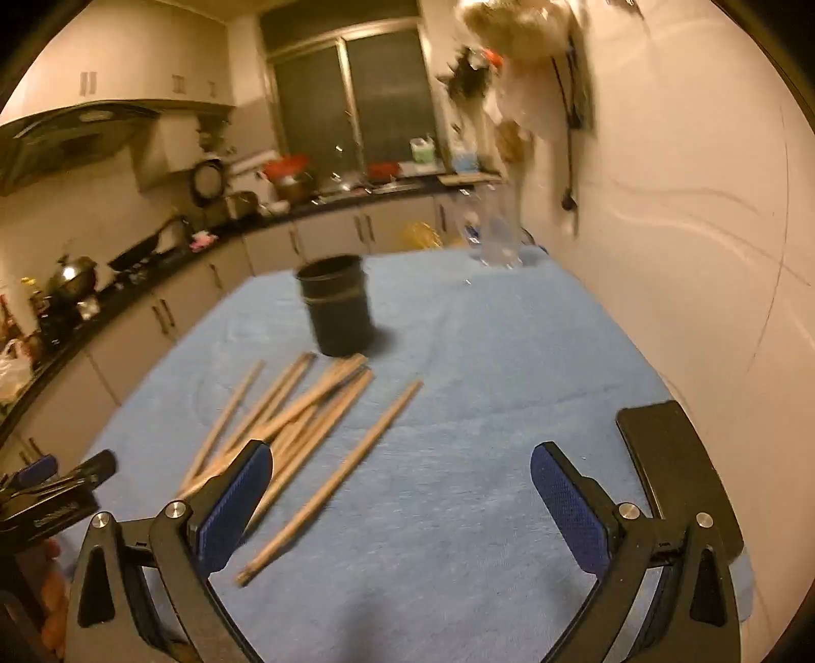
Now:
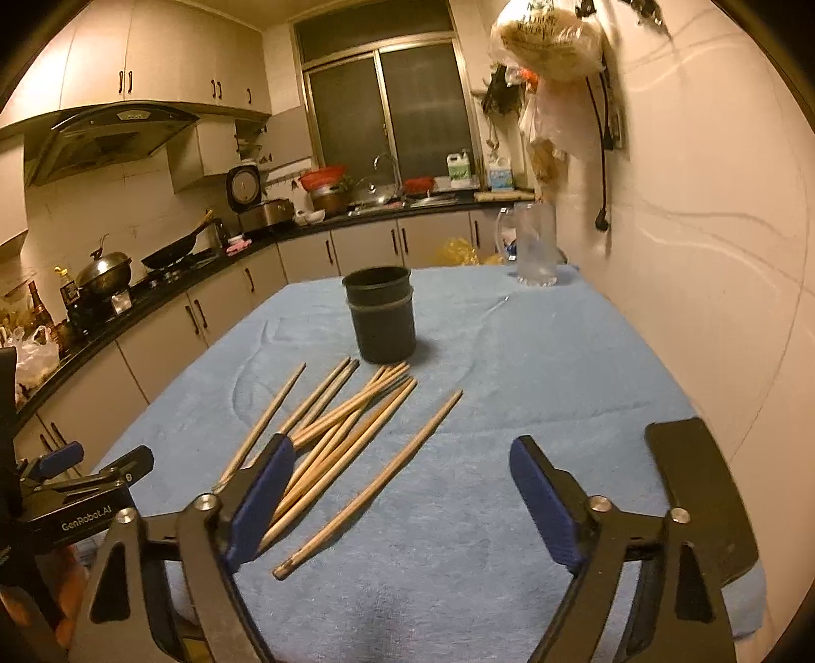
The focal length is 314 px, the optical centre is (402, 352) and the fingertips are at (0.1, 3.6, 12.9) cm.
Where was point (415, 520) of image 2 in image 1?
[373, 521]
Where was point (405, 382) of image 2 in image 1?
[361, 375]
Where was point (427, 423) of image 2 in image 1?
[384, 417]
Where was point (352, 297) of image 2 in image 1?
[306, 289]
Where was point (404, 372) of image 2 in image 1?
[360, 364]
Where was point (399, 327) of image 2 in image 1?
[355, 317]
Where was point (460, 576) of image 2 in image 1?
[421, 578]
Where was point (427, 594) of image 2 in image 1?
[389, 598]
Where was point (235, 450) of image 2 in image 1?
[195, 452]
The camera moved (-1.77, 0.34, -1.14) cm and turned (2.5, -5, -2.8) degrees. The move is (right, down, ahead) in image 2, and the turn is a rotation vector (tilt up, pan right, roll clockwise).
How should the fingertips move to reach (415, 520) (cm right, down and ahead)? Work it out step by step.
In image 1: (373, 521)
Lens distortion: too large to triangulate
Depth by eye ≈ 19.1 cm
Right of the camera ≈ 0.9 cm
Down from the camera ≈ 11.4 cm
From the fingertips = (right, down, depth) - fingertips = (0.9, 11.4, 19.1) - (0.1, 3.6, 12.9) = (0.8, 7.8, 6.2) cm
If I closed now, would that point be between the fingertips? no
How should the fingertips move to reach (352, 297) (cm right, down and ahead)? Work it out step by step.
In image 1: (306, 289)
Lens distortion: too large to triangulate
Depth by eye ≈ 34.3 cm
Right of the camera ≈ -5.6 cm
Down from the camera ≈ -6.2 cm
From the fingertips = (right, down, depth) - fingertips = (-5.6, -6.2, 34.3) - (0.1, 3.6, 12.9) = (-5.7, -9.8, 21.4) cm
If I closed now, would that point be between the fingertips? no
